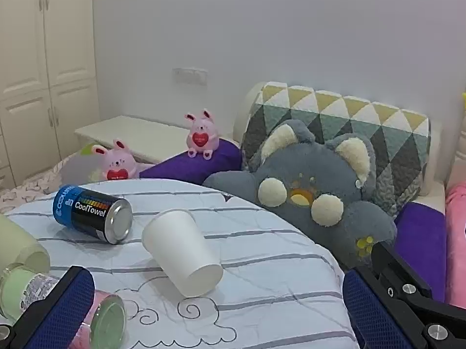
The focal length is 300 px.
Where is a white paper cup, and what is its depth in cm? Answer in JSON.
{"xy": [182, 252], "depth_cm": 31.1}
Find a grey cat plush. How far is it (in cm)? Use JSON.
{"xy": [315, 198], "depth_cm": 83.9}
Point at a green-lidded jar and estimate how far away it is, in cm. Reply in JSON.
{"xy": [108, 327], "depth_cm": 23.8}
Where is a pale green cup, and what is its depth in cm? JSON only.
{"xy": [9, 245], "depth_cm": 28.9}
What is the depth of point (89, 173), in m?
1.253
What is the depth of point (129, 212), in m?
0.410
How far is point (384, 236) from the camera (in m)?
0.670
